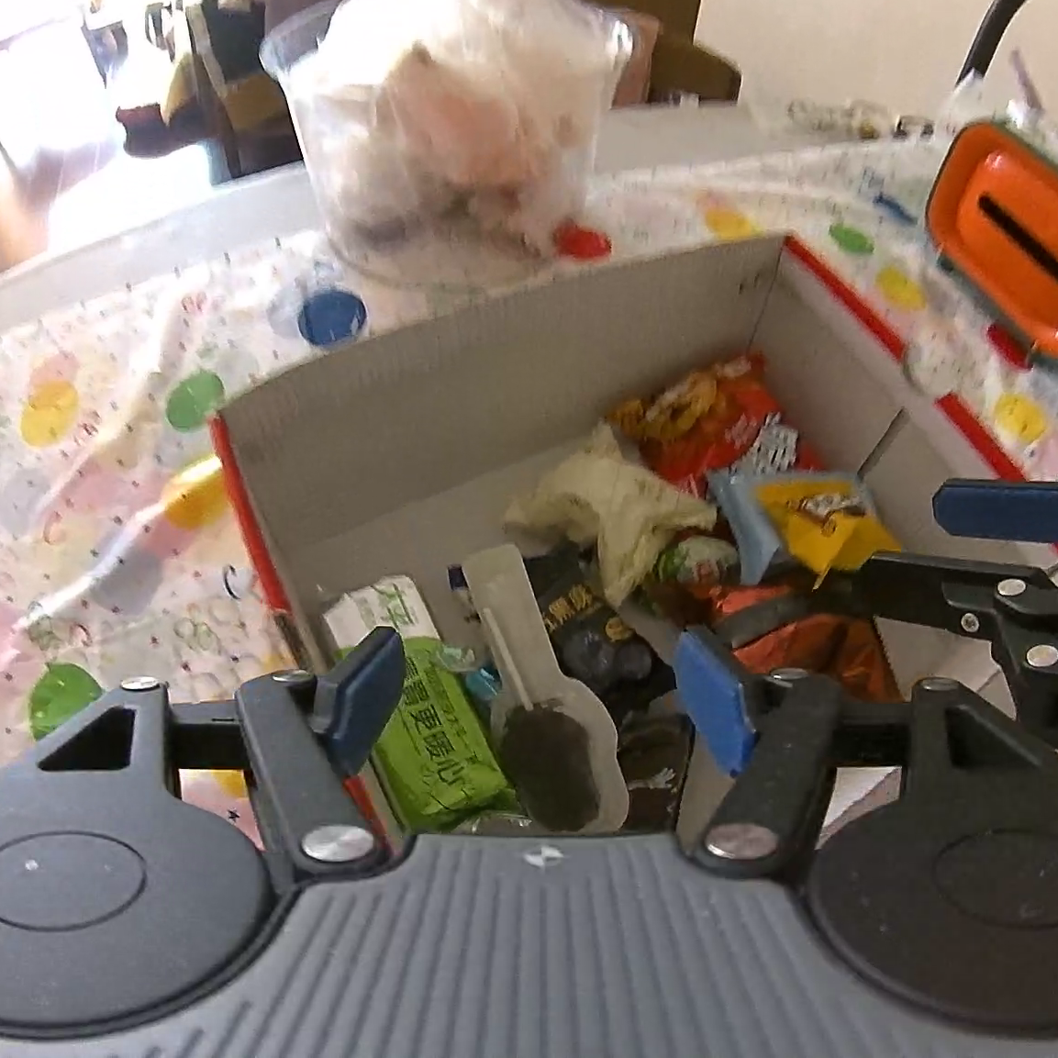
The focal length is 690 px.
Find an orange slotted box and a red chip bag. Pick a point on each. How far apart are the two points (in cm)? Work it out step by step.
Orange slotted box: at (1027, 242), depth ≈ 40.9 cm
Red chip bag: at (715, 417), depth ≈ 32.9 cm
Difference in the image plane ≈ 32.4 cm
Depth difference = 40.9 - 32.9 = 8.0 cm
Straight-line distance = √(difference in the image plane² + depth difference²) = √(32.4² + 8.0²) = 33.4 cm
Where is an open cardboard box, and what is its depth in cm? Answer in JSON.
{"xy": [504, 306], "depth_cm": 27.3}
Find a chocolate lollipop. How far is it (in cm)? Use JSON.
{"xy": [540, 738], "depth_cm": 24.4}
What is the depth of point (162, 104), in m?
1.55
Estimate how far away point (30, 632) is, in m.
0.27
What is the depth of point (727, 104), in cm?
64.4
